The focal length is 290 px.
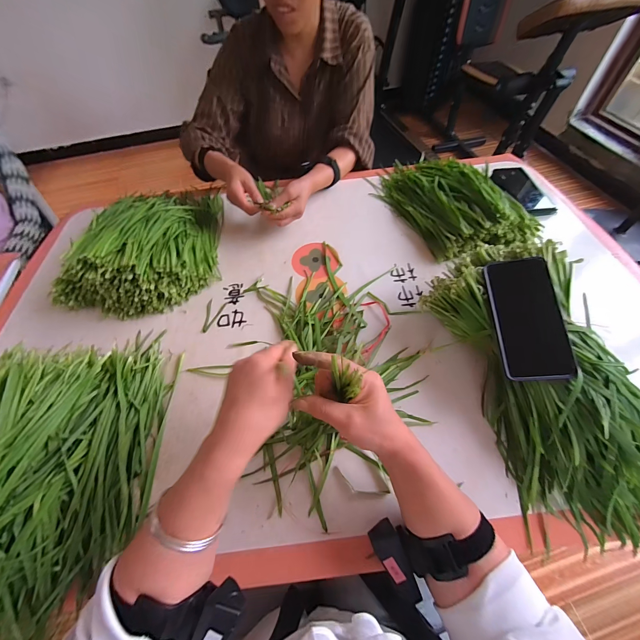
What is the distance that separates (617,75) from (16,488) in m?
2.959

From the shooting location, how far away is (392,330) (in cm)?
48.7

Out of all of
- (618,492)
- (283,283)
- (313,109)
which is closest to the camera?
(618,492)

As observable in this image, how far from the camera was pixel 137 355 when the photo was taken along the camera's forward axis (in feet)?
1.543

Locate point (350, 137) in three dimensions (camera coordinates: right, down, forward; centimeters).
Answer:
(7.5, -44.0, 70.5)

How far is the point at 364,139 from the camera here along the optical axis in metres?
0.722

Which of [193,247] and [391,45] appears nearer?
[193,247]

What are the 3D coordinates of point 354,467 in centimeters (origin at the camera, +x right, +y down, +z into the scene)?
(4.6, 19.4, 38.3)

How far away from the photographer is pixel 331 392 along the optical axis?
0.989ft

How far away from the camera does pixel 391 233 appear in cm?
61.9

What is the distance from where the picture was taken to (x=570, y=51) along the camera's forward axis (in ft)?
5.936

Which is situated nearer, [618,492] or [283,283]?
[618,492]

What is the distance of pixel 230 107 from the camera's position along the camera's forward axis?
0.716 m

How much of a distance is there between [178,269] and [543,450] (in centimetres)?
59.4

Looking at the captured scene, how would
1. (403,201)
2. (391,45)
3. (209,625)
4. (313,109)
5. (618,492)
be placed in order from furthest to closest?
1. (391,45)
2. (313,109)
3. (403,201)
4. (618,492)
5. (209,625)

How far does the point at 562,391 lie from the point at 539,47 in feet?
6.455

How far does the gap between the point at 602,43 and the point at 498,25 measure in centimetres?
57.7

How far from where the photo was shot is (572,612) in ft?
2.575

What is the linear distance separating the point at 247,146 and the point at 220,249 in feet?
1.369

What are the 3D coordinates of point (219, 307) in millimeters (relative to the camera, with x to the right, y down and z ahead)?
(-185, -23, 540)

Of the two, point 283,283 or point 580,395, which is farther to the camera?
point 283,283

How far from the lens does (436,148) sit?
2.169m

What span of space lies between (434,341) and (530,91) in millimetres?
1878
